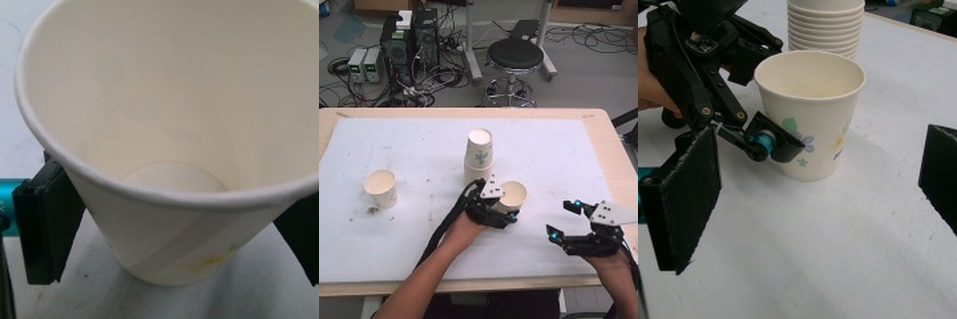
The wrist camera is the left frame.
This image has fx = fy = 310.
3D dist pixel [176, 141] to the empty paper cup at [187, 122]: 1.1 cm
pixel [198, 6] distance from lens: 7.6 cm
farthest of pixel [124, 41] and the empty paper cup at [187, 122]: the empty paper cup at [187, 122]
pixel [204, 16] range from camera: 7.8 cm
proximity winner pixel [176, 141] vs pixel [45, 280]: pixel [45, 280]
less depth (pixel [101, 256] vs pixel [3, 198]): pixel [3, 198]
